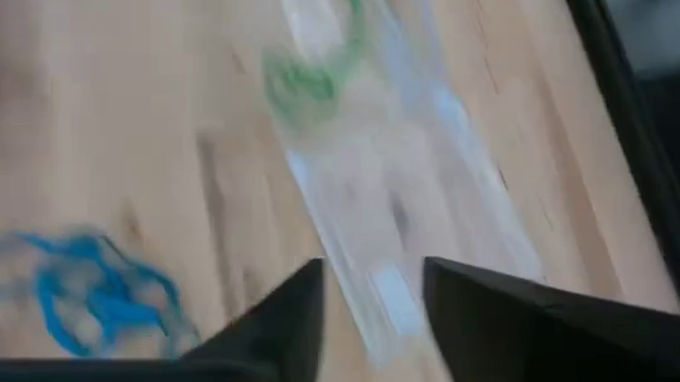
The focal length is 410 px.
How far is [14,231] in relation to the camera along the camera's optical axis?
0.829 ft

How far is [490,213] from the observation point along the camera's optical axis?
0.33 metres

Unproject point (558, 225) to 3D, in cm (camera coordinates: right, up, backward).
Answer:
(17.9, -2.8, -33.5)

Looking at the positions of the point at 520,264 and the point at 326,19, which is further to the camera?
the point at 326,19

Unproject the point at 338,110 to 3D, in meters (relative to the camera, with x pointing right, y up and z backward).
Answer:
(-0.001, 0.063, -0.321)

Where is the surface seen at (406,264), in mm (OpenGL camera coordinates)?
(49, -54, -300)

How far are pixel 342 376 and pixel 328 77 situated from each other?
222mm

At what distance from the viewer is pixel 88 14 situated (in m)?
0.30

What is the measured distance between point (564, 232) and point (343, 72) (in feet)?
0.73

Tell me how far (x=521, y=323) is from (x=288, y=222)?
0.760 feet

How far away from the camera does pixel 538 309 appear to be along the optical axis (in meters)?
0.07

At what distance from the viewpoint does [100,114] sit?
28.3cm

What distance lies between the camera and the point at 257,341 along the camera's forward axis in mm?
64

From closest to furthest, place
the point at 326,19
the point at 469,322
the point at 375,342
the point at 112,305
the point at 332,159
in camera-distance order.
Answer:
the point at 469,322, the point at 112,305, the point at 375,342, the point at 332,159, the point at 326,19

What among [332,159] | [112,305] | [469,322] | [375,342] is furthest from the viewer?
[332,159]

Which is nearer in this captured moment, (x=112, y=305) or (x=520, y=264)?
(x=112, y=305)

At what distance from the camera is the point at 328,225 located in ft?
0.97

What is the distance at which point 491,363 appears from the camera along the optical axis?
0.209 feet

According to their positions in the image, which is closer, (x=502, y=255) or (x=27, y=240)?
(x=27, y=240)

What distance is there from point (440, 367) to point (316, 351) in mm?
228

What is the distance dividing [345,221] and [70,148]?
19.5cm

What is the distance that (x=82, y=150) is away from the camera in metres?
0.27

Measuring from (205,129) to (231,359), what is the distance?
261 millimetres
